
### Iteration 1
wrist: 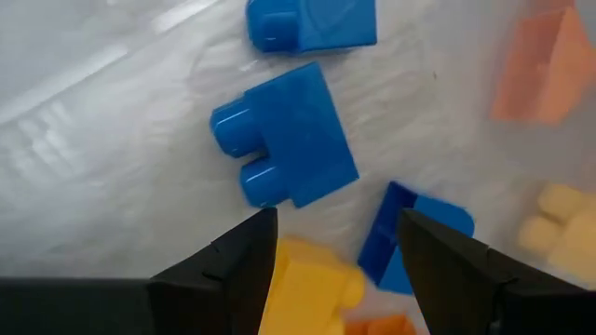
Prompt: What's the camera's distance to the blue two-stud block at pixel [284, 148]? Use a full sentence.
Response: The distance between the lens and the blue two-stud block at pixel [284, 148] is 5.8 inches.

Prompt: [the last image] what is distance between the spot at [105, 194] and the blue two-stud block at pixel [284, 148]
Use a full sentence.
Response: distance from the spot at [105, 194] to the blue two-stud block at pixel [284, 148] is roughly 4.0 inches

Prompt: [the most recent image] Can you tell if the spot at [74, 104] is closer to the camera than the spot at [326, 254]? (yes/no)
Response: yes


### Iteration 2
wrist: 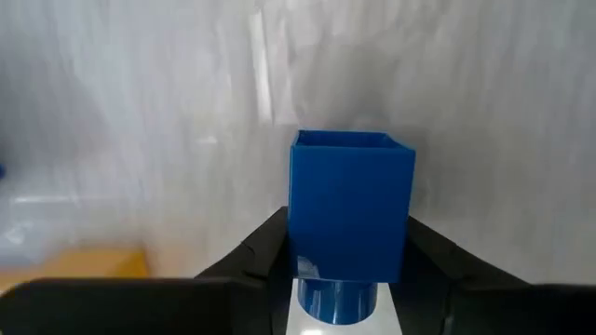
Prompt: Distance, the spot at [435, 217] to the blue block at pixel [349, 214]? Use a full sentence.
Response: A straight line from the spot at [435, 217] to the blue block at pixel [349, 214] would be 2.1 inches long.

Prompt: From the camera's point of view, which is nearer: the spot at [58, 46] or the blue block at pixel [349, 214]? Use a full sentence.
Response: Comparing the spot at [58, 46] and the blue block at pixel [349, 214], the smaller distance from the camera belongs to the blue block at pixel [349, 214].

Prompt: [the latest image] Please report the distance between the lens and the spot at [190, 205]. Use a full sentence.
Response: Seen from the camera, the spot at [190, 205] lies at a depth of 4.8 inches.

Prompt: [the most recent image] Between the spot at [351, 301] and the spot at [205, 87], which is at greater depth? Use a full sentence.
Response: Of the spot at [351, 301] and the spot at [205, 87], the camera is farther from the spot at [205, 87].


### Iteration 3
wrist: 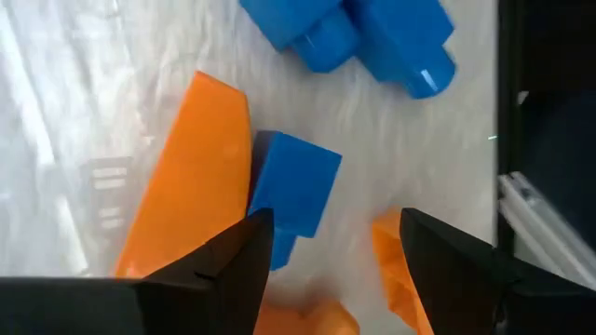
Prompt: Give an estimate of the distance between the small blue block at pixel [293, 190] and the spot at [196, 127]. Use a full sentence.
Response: A straight line from the small blue block at pixel [293, 190] to the spot at [196, 127] would be 1.7 inches long.

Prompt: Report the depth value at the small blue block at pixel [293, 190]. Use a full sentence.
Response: From the lens, the small blue block at pixel [293, 190] is about 4.8 inches away.

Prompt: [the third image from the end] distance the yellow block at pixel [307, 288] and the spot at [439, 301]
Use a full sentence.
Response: From the yellow block at pixel [307, 288] to the spot at [439, 301] it is 4.0 inches.

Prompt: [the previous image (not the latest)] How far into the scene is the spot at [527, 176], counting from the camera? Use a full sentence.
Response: Measured from the camera, the spot at [527, 176] is 4.1 inches away.

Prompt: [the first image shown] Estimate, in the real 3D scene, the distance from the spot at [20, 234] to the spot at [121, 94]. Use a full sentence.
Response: A straight line from the spot at [20, 234] to the spot at [121, 94] would be 3.5 inches long.

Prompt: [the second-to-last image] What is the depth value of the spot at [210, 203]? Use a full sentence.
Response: Seen from the camera, the spot at [210, 203] lies at a depth of 4.8 inches.

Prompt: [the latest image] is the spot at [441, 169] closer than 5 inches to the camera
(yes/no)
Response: no

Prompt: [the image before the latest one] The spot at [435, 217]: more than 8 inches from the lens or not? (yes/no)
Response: no

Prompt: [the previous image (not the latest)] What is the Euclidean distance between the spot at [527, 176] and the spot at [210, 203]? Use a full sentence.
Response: The direct distance between the spot at [527, 176] and the spot at [210, 203] works out to 4.6 inches.

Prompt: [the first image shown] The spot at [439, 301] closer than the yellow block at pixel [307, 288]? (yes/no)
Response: yes

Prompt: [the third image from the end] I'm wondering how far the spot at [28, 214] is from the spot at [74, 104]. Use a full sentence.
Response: The spot at [74, 104] and the spot at [28, 214] sit about 2.5 inches from each other.

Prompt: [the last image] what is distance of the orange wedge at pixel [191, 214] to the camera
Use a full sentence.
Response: The camera is separated from the orange wedge at pixel [191, 214] by 4.3 inches.

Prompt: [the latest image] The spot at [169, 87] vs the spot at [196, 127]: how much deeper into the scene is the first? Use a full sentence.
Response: The range offset of the spot at [169, 87] beyond the spot at [196, 127] is 0.9 inches.

